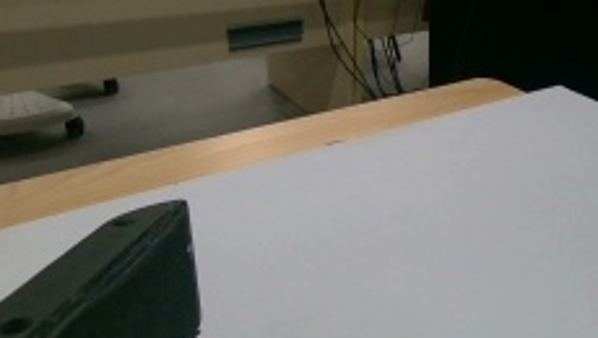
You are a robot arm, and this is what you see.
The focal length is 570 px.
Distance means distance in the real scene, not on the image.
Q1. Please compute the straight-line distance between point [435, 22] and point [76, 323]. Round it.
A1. They're about 148 centimeters apart.

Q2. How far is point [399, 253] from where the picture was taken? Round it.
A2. About 33 centimeters.

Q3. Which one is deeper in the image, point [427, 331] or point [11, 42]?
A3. Point [11, 42] lies farther out.

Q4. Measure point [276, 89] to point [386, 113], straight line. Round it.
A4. About 165 centimeters apart.

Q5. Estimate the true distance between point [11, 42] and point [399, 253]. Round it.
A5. Roughly 123 centimeters.

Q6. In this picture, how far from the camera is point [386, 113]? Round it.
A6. Roughly 55 centimeters from the viewpoint.

